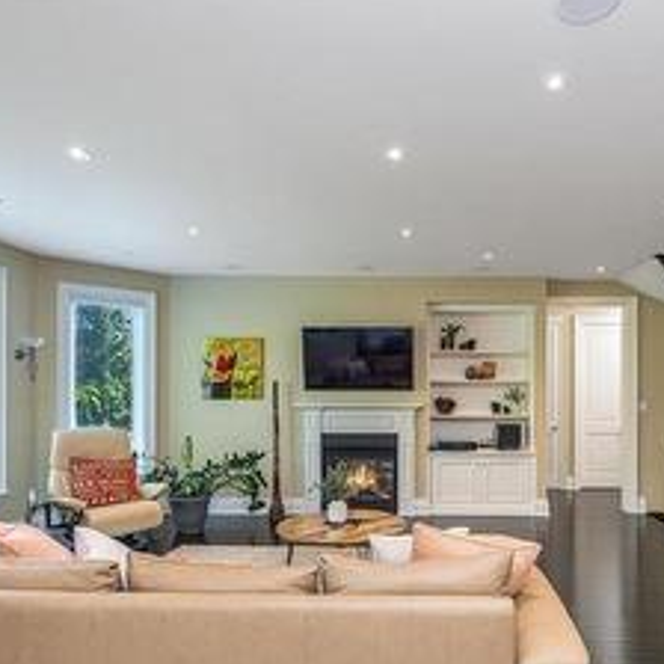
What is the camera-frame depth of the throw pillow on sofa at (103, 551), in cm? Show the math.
Edges: (73, 532), (130, 571)
Actual size parallel to the image plane ≈ 28.4 cm
Size in the image = √((130 − 73)² + (571 − 532)²) = 69 px
Focal length ≈ 690 px
Distance = focal length × actual size / size in the image = 690 × 28.4 / 69 = 284.0 cm
